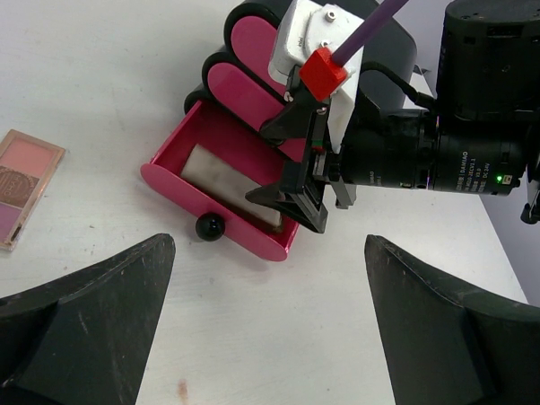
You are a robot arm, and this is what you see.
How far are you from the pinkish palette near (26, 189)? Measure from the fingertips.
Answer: I'd put it at 269 millimetres.
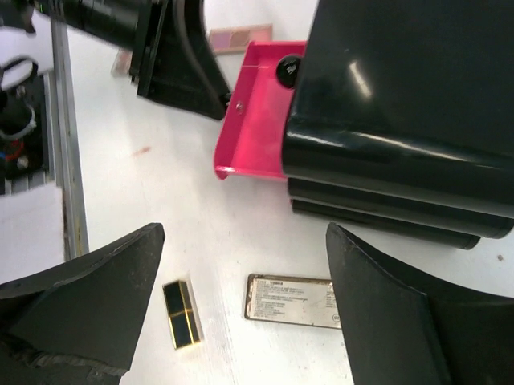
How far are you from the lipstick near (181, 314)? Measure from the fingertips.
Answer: I'd put it at 256 millimetres.
